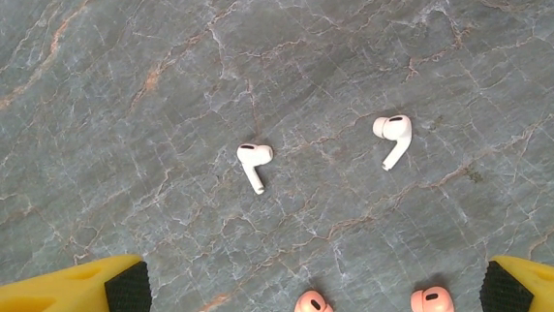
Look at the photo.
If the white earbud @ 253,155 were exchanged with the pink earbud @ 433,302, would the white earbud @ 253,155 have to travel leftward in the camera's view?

no

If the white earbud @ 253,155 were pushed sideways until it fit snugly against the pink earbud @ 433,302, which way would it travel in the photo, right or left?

right

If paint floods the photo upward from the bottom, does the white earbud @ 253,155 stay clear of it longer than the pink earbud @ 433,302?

yes

